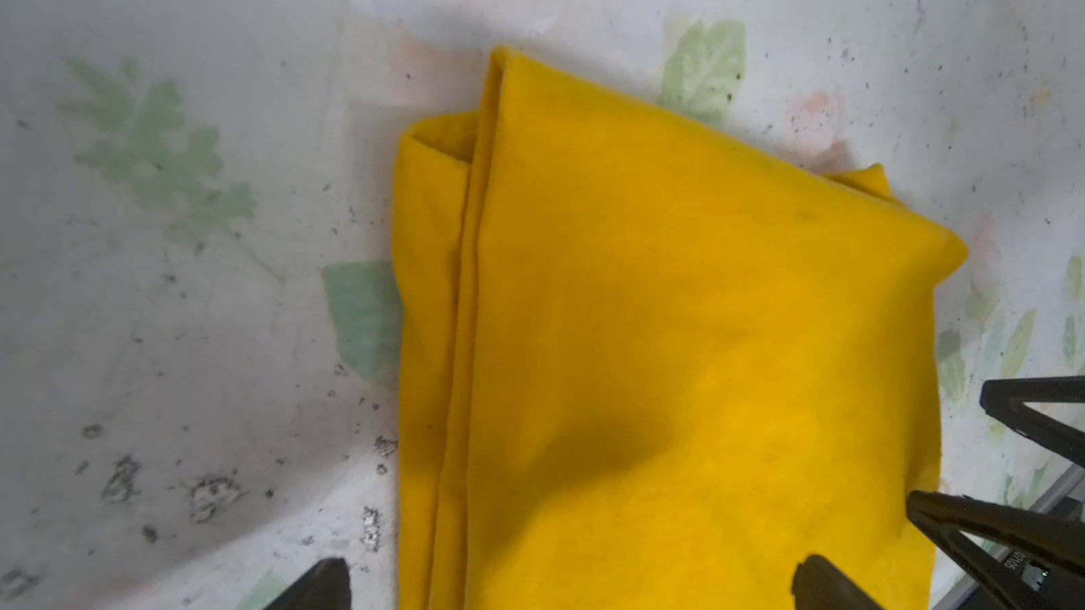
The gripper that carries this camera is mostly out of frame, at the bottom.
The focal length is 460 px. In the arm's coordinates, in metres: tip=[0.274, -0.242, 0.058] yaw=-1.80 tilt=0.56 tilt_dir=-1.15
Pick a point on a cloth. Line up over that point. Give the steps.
Cloth: pixel (651, 438)
Going straight down, the gripper lands at: (531, 535)
Error right in the picture ~ 0.035 m
Error up in the picture ~ 0.018 m
Picture right, in the arm's axes = (cos(yaw), sin(yaw)) = (cos(-1.80), sin(-1.80)) = (-0.227, -0.974)
Picture up, in the arm's axes = (-sin(yaw), cos(yaw)) = (0.974, -0.227)
Move = error right * picture right + error up * picture up = 0.035 * (-0.227, -0.974) + 0.018 * (0.974, -0.227) = (0.010, -0.038) m
Goal = tip + move = (0.274, -0.242) + (0.010, -0.038) = (0.284, -0.280) m
Length of the move = sqrt(0.010**2 + (-0.038)**2) = 0.039 m
Lined up before moving (within 0.02 m)? 0.039 >= 0.02, so no
